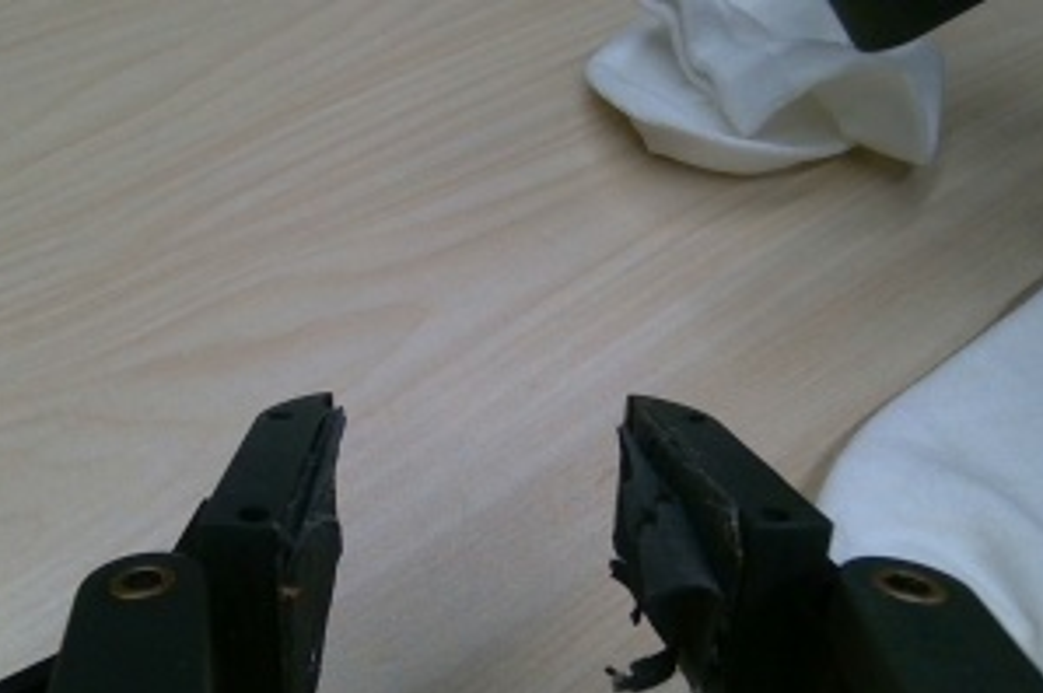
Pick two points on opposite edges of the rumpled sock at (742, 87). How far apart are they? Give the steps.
True size ≈ 9.3 cm
Edges: (593, 87), (939, 87)
Size in the image = 939 - 593 = 346 px
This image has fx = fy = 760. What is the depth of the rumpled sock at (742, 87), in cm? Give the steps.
Distance from the camera = focal length · true size / size in the image = 760 · 9.3 / 346 = 20.4 cm
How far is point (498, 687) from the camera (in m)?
0.135
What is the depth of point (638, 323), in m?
0.181
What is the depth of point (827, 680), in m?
0.072
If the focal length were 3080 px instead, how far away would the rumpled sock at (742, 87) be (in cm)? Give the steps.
Distance from the camera = focal length · true size / size in the image = 3080 · 9.3 / 346 = 82.8 cm
